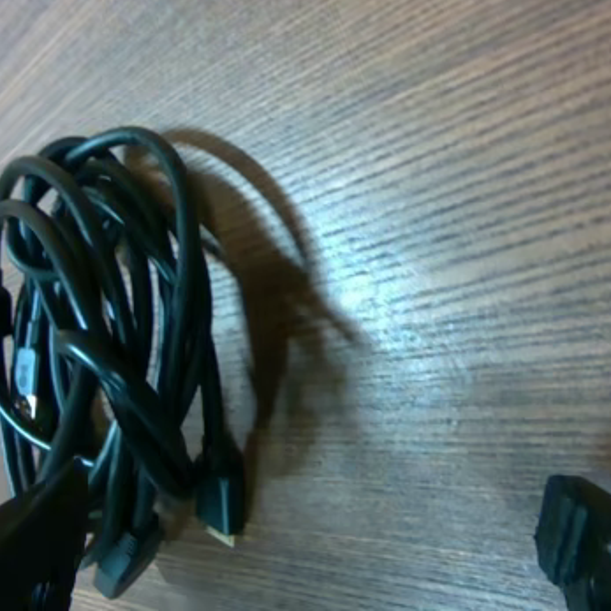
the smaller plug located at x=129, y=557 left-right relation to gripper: left
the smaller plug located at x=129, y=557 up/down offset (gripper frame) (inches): down: 2.6
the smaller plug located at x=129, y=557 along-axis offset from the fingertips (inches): 1.8
